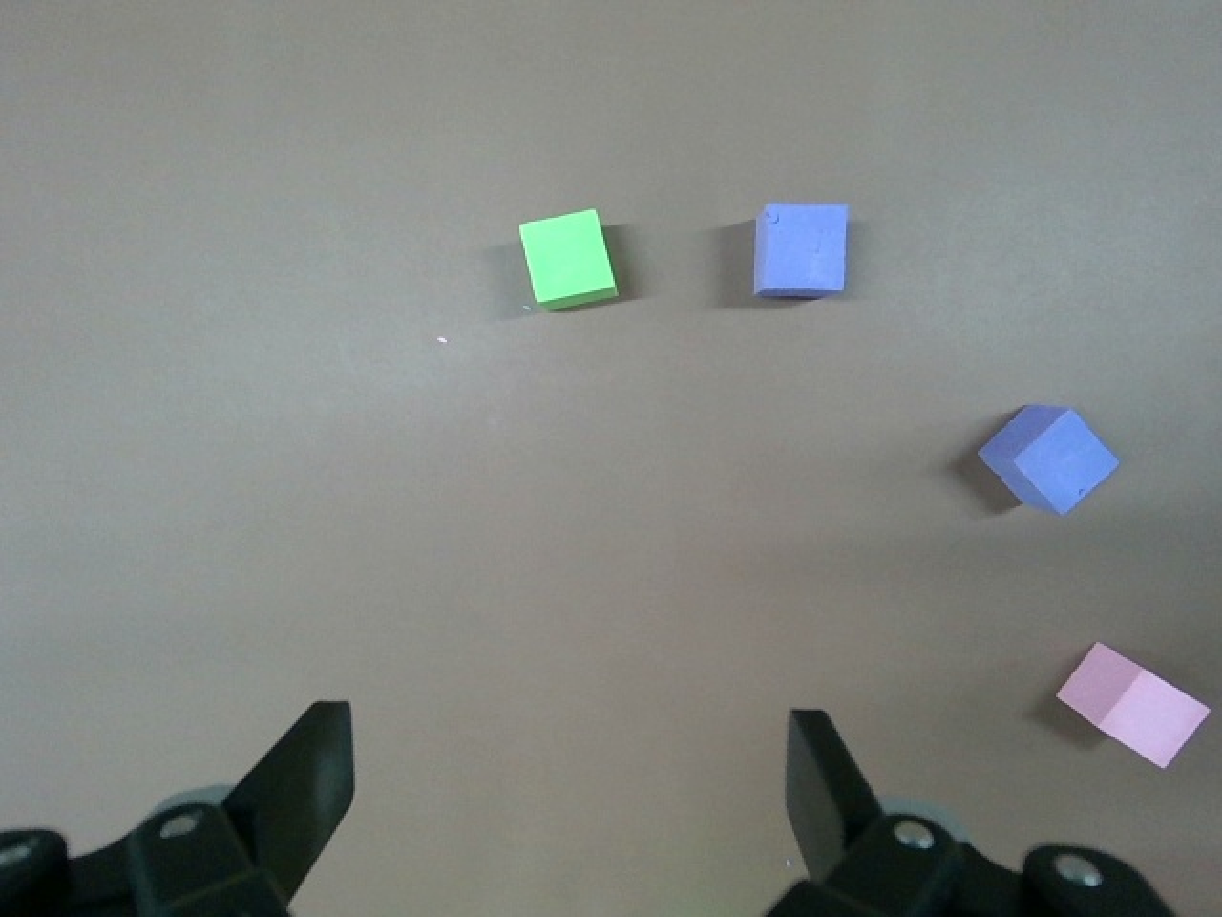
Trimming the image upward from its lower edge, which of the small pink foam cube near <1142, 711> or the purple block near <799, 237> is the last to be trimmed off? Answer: the purple block
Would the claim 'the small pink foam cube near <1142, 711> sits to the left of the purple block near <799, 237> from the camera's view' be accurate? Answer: no
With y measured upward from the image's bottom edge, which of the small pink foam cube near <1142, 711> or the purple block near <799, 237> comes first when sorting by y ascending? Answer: the small pink foam cube
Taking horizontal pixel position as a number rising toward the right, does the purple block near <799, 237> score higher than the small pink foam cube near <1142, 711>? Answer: no
